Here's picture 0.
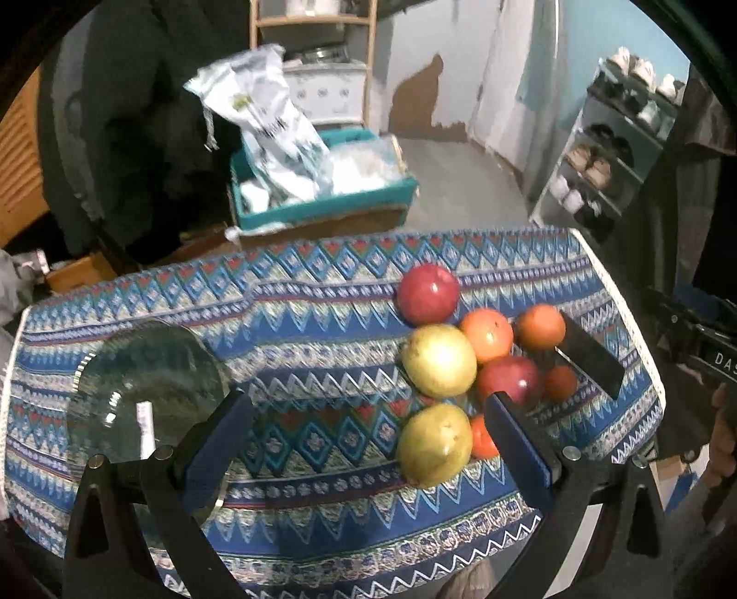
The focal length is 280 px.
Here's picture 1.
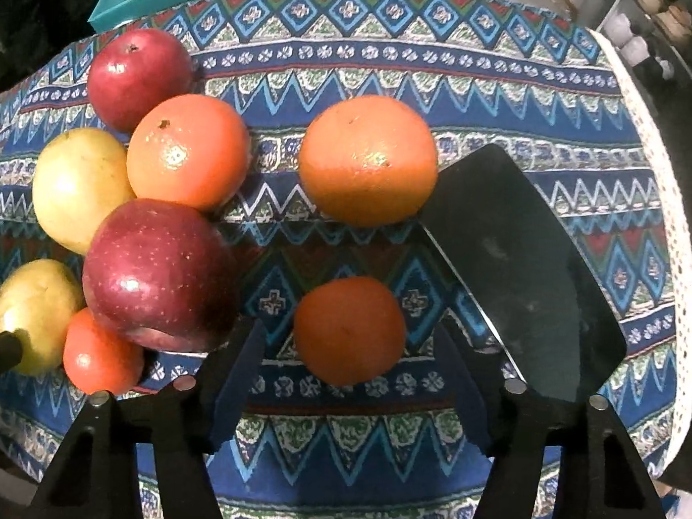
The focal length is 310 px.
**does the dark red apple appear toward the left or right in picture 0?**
right

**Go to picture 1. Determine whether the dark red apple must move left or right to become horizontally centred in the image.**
right

